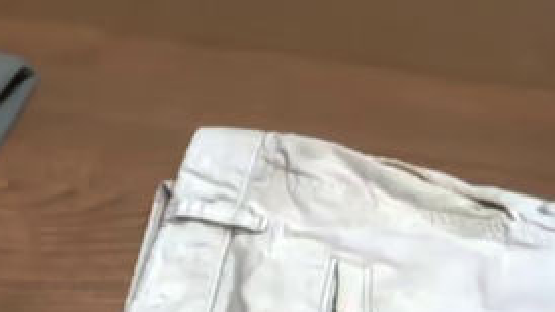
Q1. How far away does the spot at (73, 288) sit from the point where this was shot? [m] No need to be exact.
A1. 0.32 meters.

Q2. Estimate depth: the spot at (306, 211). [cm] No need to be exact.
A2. 36 centimeters.

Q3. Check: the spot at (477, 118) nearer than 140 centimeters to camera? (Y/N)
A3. Y.

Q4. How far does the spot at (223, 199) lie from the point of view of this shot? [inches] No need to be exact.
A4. 14 inches.

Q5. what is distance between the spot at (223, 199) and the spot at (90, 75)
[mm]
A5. 214 millimeters.

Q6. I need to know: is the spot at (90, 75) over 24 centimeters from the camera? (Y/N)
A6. Y.

